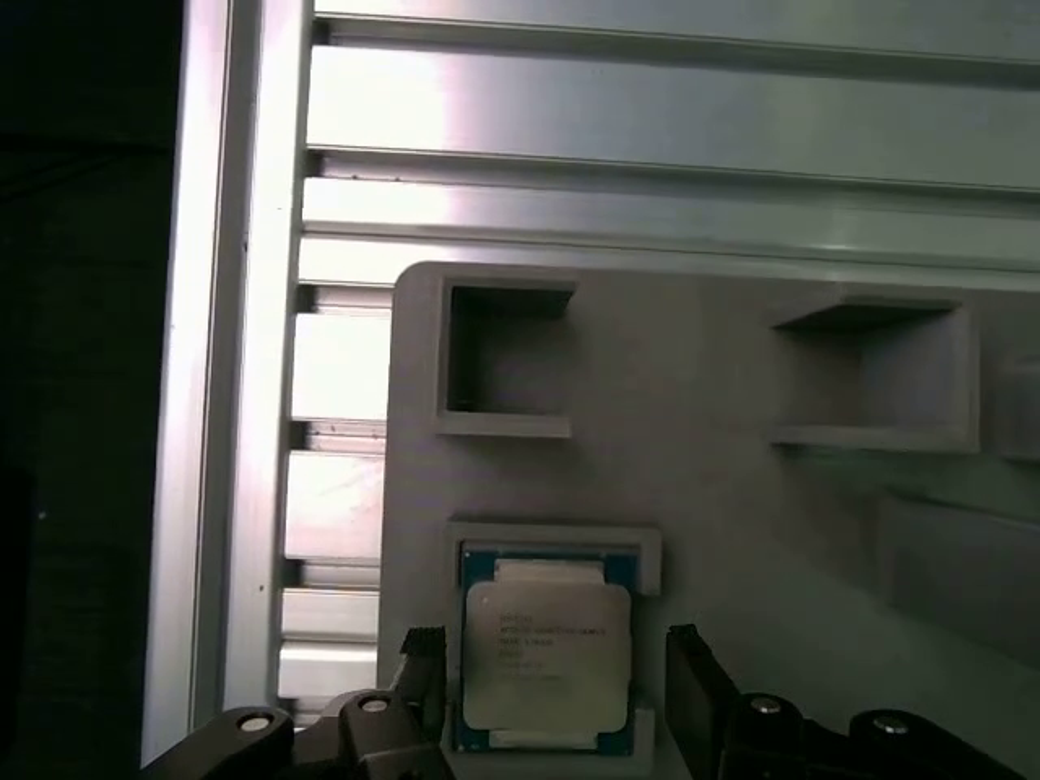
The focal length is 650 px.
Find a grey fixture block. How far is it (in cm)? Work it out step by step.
Pixel: (883, 361)
Endpoints: (787, 366), (979, 370)
Apparent span = sqrt((979 - 787)**2 + (370 - 366)**2) = 192 px
Real span ~ 4.7 cm
Depth = focal length * real span / apparent span = 650 * 4.7 / 192 = 15.9 cm
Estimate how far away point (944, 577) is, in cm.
16.0
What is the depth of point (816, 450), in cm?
18.4
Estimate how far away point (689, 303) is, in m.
0.184
